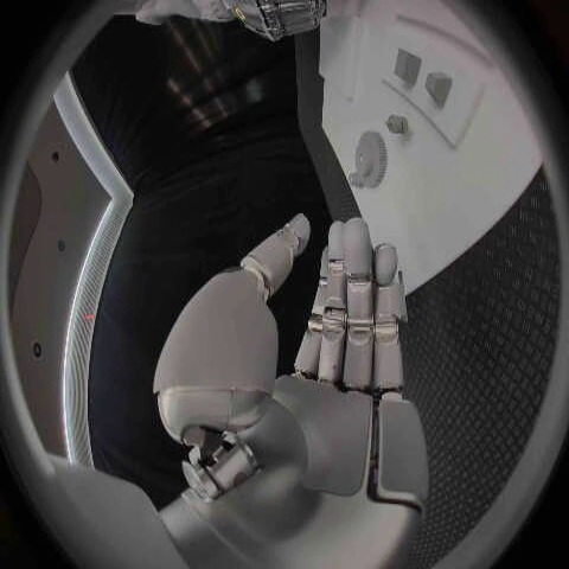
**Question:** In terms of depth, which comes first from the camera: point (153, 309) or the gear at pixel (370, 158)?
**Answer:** The gear at pixel (370, 158)

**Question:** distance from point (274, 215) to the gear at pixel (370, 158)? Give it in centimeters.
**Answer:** 79.2 centimetres

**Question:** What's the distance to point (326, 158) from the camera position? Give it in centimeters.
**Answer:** 33.1 centimetres

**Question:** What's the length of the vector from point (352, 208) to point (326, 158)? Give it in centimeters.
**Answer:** 14.5 centimetres

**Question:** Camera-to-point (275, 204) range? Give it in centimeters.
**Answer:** 92.0 centimetres

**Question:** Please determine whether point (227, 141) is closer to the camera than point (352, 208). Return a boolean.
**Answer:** False

